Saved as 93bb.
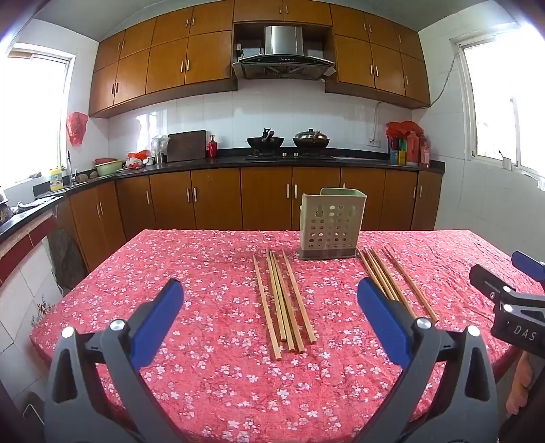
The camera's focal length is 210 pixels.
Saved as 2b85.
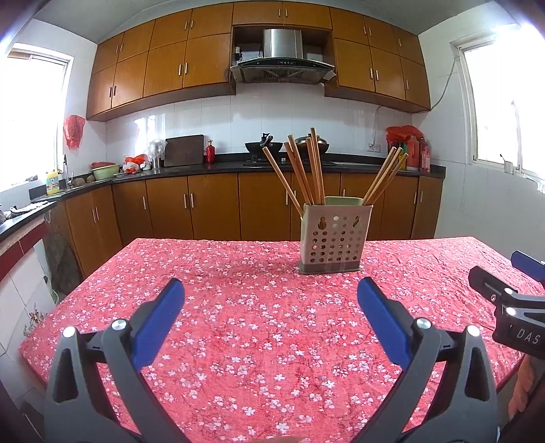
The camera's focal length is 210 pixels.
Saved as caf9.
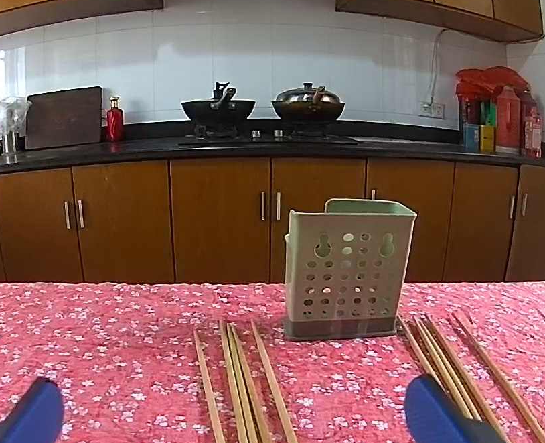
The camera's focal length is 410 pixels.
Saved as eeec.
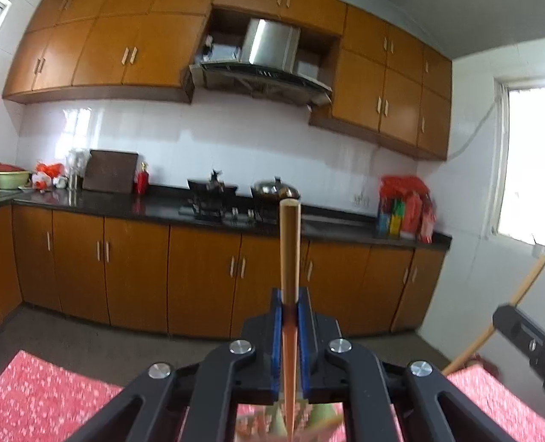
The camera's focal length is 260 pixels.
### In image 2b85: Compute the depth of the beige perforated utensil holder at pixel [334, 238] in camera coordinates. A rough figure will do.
364 millimeters.

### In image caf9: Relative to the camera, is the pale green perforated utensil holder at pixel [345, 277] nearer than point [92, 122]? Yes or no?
Yes.

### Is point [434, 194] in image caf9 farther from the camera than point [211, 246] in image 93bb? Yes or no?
Yes.

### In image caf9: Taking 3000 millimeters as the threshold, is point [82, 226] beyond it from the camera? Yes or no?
No.

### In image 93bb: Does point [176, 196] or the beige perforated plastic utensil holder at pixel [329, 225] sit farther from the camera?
Point [176, 196].

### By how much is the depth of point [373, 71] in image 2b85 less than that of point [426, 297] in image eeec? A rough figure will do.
339 millimeters.

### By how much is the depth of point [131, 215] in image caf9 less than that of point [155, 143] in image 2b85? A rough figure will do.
234 millimeters.

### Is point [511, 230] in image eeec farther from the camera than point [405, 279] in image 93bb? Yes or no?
Yes.

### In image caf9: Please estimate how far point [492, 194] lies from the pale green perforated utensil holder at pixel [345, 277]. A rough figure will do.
1504 millimeters.

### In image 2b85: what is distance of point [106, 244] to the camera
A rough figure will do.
1261 millimeters.

